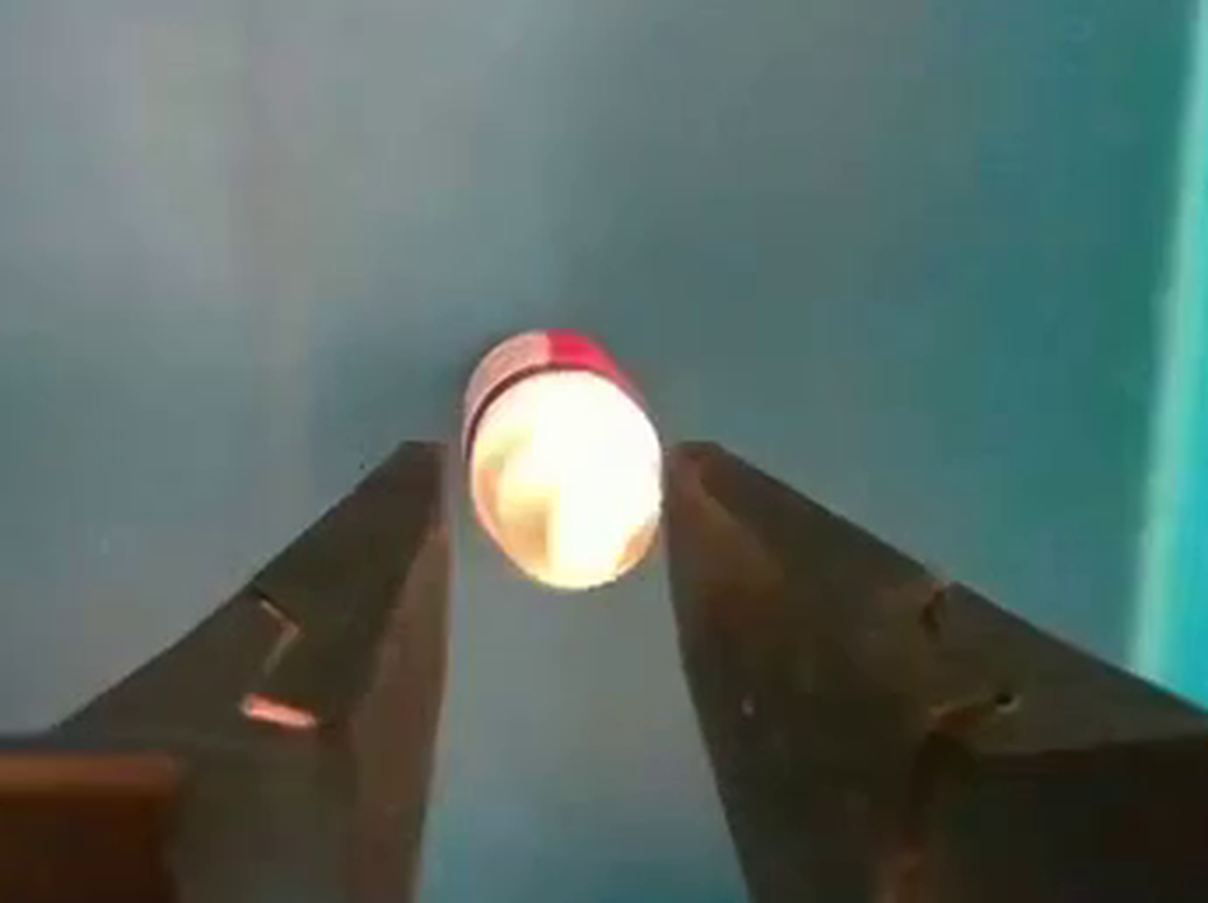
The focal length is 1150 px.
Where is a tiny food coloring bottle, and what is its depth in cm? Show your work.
Pixel: (561, 463)
Edges: (463, 460), (663, 460)
Span in pixels = 663 - 463 = 200 px
Real span ≈ 1.7 cm
Depth = focal length · real span / span in pixels = 1150 · 1.7 / 200 = 9.8 cm
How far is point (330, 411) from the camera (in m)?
0.136
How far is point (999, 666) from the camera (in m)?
0.065
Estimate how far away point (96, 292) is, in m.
0.135
